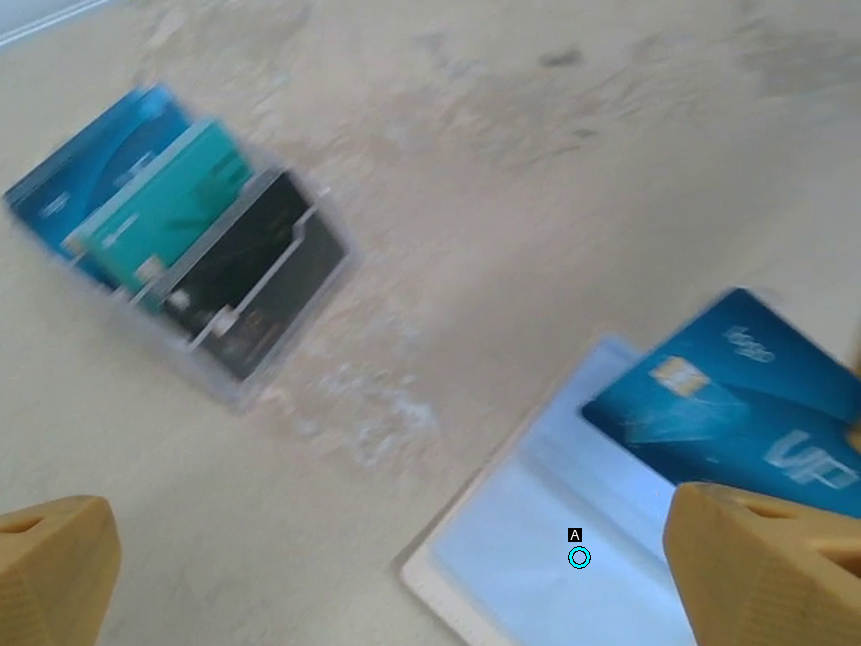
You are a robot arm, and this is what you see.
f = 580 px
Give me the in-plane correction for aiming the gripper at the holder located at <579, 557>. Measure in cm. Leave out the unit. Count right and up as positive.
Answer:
(+8.0, -12.5)
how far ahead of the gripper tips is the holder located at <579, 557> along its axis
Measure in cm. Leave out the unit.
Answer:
9.7
